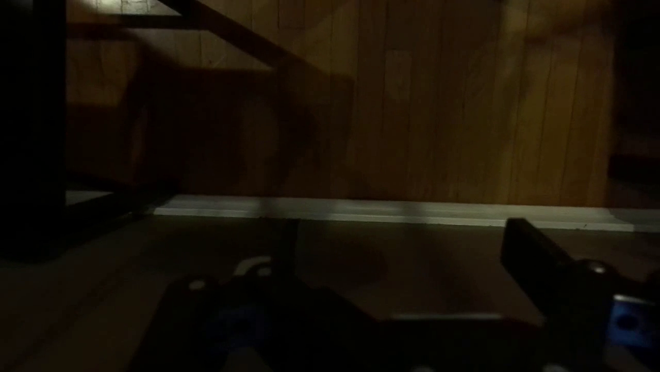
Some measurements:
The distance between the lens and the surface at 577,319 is 8.7 centimetres.
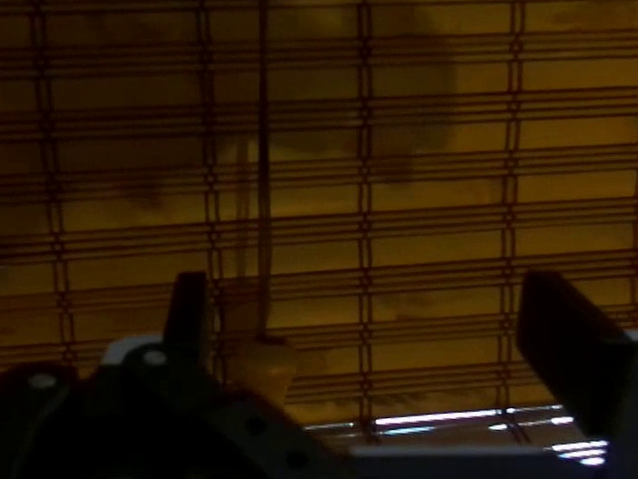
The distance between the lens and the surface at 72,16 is 18.8 centimetres.
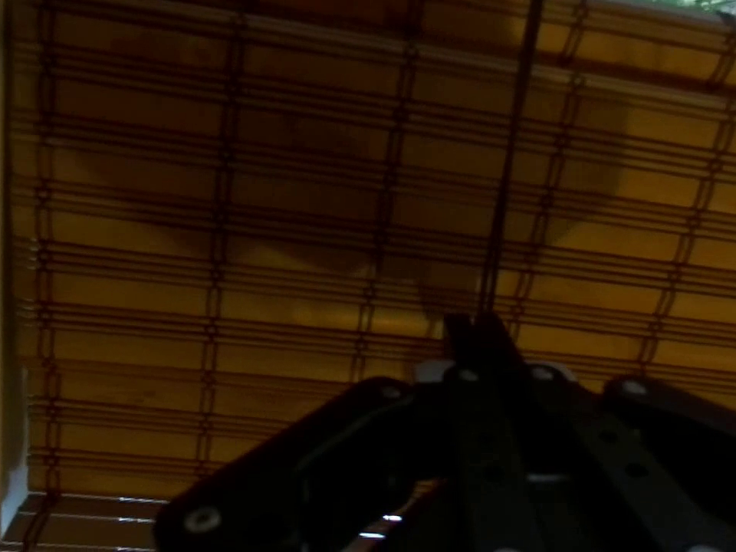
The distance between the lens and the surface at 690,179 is 17.6 centimetres.
